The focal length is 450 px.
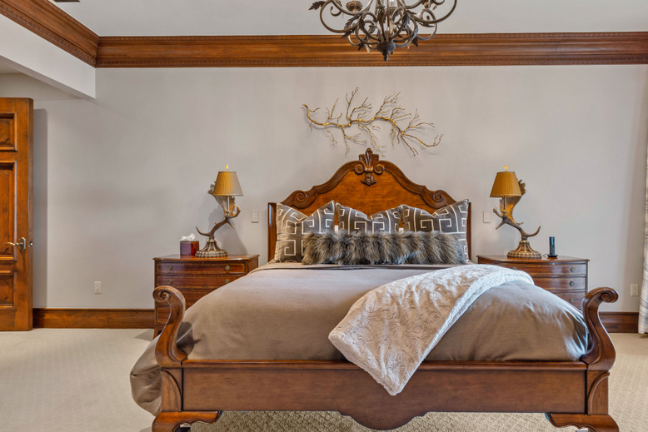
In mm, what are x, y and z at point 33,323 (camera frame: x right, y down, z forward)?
(-2764, 1029, 4469)

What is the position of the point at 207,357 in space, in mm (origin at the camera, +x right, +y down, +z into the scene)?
(-487, 599, 1925)

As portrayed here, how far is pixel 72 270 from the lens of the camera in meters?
4.50

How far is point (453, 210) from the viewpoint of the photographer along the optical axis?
380 centimetres

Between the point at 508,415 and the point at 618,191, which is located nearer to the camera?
the point at 508,415

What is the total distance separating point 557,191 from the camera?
413 centimetres

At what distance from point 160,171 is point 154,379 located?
2.83 meters

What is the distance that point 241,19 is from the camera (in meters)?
3.91

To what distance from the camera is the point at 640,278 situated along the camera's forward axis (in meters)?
4.01

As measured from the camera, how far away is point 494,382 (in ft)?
5.83

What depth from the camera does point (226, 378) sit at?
1889 millimetres

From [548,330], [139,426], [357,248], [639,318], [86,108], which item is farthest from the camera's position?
[86,108]

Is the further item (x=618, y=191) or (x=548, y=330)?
(x=618, y=191)

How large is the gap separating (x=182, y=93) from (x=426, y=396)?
3724mm

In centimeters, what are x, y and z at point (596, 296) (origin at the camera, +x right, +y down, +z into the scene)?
(111, 33, 174)

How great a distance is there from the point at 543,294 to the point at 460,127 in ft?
8.38

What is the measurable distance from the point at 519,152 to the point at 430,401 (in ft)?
10.1

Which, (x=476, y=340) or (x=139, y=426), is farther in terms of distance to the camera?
(x=139, y=426)

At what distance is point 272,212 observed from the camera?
433cm

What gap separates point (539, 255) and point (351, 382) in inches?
104

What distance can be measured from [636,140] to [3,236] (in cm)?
597

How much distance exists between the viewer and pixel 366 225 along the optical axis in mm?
3761

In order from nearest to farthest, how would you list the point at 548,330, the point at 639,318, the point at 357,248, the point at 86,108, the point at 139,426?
1. the point at 548,330
2. the point at 139,426
3. the point at 357,248
4. the point at 639,318
5. the point at 86,108
